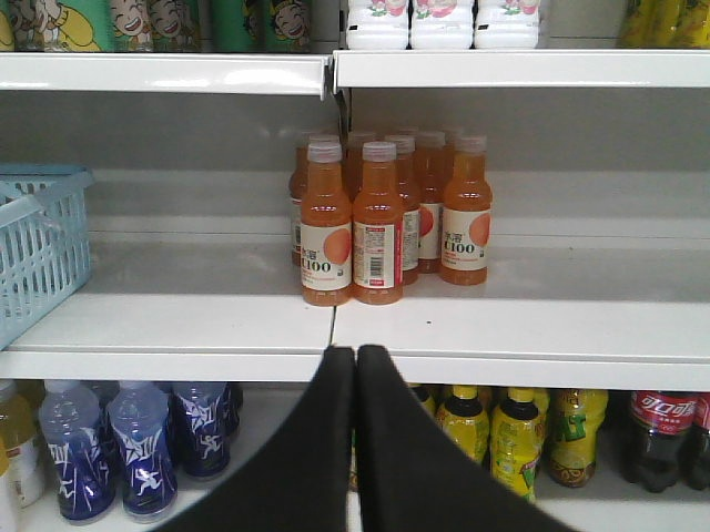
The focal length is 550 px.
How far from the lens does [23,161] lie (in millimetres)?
879

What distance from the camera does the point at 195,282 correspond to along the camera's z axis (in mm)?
748

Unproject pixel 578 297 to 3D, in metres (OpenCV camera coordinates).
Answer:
(0.290, 0.060, 0.703)

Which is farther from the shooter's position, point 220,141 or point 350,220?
point 220,141

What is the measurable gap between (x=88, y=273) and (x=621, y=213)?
2.595 feet

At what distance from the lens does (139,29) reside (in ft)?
1.91

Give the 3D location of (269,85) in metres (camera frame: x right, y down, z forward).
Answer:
(-0.071, -0.143, 0.476)

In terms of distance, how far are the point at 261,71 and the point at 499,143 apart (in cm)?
47.7

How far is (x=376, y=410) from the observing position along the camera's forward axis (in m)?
0.09

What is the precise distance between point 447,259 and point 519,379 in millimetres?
213

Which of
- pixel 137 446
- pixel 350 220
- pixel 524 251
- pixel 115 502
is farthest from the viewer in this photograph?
pixel 524 251

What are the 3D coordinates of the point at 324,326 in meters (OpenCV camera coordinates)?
(-0.031, 0.088, 0.632)

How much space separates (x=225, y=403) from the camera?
820mm

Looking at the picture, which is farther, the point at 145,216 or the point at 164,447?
the point at 145,216

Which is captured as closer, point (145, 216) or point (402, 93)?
point (402, 93)

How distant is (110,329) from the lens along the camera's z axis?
0.62 meters

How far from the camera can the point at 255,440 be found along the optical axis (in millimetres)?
890

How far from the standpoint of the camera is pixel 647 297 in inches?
27.65

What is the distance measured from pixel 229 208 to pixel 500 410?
1.667 ft

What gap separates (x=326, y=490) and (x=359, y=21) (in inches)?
21.25

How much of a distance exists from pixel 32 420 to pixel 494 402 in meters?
0.62

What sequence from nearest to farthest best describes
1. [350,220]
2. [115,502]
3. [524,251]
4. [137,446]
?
[350,220], [137,446], [115,502], [524,251]

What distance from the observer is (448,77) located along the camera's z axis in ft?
1.54
